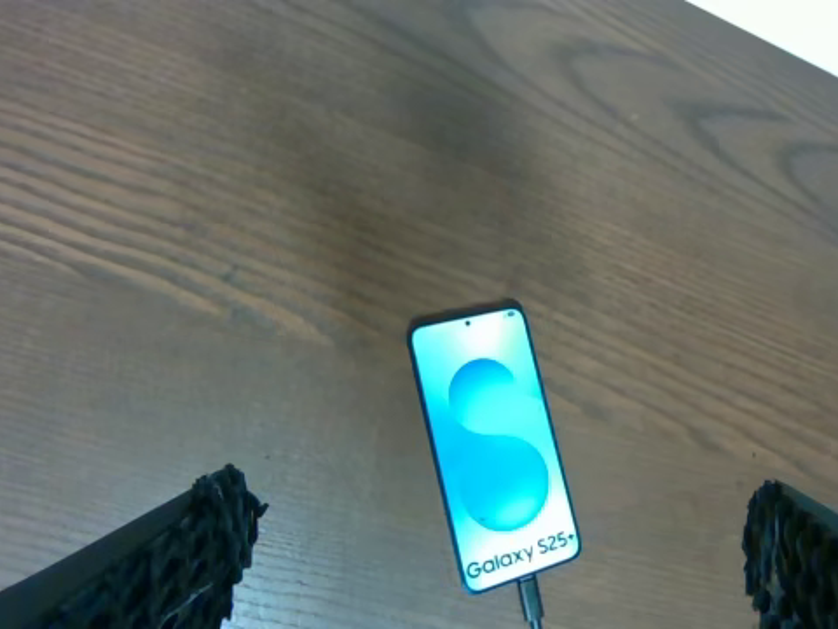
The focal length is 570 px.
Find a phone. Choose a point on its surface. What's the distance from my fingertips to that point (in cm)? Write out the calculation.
Where the fingertips would meet: pixel (494, 516), depth ≈ 9.5 cm
Phone: pixel (493, 444), depth ≈ 33.5 cm
Ahead = object depth - fingertip depth = 33.5 - 9.5 = 24.0 cm
Right of the fingertips ≈ -0.3 cm
Down from the fingertips ≈ 4.3 cm
Total distance = √(ahead² + right² + down²) = √(24.0² + (-0.3)² + 4.3²) = 24.4 cm
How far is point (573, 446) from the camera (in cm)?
36.0
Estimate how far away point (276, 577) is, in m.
0.30
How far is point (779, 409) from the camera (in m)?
0.41
